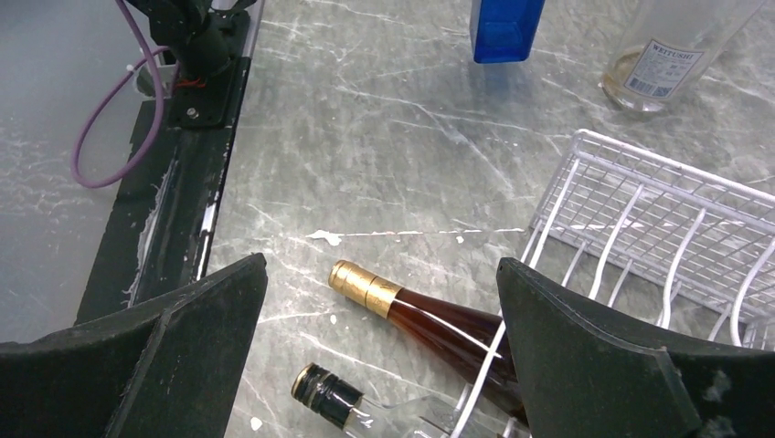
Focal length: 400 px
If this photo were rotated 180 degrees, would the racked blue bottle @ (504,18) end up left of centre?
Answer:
Yes.
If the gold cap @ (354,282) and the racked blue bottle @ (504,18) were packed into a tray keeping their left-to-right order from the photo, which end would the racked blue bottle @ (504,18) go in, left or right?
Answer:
Right.
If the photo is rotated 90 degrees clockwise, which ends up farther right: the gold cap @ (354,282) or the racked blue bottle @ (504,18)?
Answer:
The racked blue bottle.
